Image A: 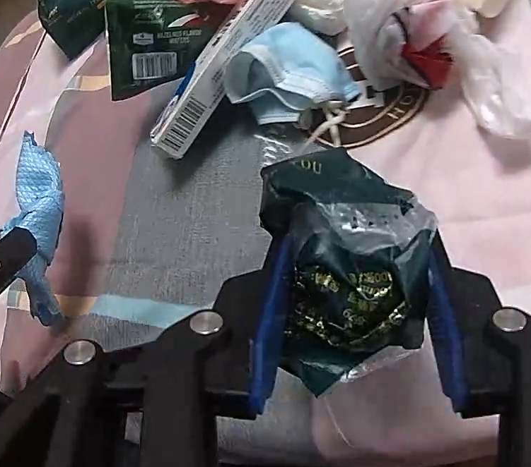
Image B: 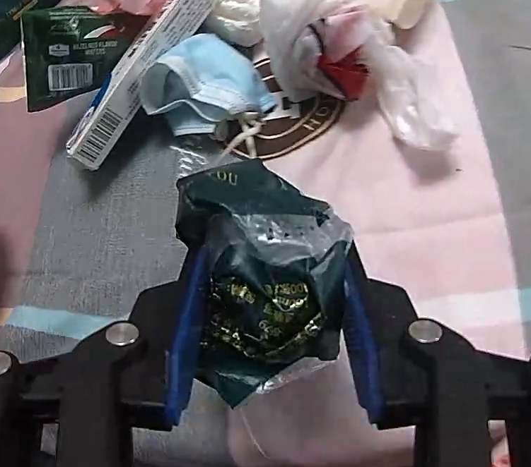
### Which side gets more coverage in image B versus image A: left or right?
Right

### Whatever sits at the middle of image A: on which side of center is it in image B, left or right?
Left

